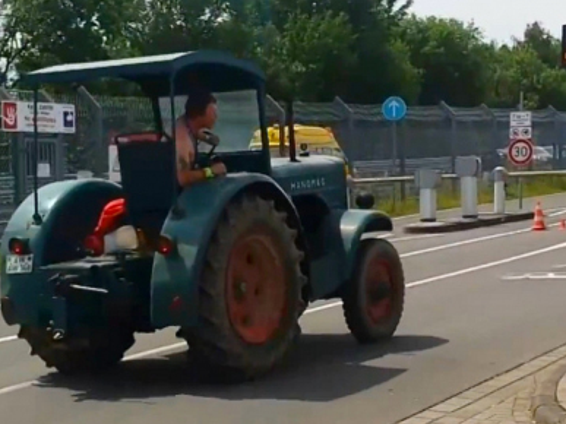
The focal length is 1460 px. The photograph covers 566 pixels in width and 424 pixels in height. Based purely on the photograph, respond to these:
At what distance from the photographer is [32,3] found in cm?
6923

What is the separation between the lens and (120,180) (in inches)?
435

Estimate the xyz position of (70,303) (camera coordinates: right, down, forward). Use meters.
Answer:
(-1.50, 0.65, 10.29)

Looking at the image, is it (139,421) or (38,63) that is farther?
(38,63)

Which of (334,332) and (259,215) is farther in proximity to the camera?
(334,332)

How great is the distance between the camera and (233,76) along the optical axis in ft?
36.9

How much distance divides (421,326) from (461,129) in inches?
1171

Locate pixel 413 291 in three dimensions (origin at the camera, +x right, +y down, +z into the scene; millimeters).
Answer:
(1474, 904, 16639)

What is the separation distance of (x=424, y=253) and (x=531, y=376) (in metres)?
11.8

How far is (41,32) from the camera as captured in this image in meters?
69.4

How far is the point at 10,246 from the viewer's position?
1069cm

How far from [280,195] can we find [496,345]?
2.61 metres

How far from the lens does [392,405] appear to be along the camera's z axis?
31.7 feet

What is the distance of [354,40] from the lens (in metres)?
77.4

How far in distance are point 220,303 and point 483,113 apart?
116ft

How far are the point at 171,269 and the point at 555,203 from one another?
97.9ft

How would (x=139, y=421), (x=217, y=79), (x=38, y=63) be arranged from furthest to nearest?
1. (x=38, y=63)
2. (x=217, y=79)
3. (x=139, y=421)

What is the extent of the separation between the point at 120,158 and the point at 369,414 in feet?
9.47

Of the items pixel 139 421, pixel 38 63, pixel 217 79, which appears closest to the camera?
pixel 139 421

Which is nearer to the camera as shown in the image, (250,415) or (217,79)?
(250,415)

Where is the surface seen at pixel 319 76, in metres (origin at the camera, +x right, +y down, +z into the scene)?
(1.89, -7.02, 75.87)

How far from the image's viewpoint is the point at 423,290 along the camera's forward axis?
16848 mm

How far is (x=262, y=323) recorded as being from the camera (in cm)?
1068
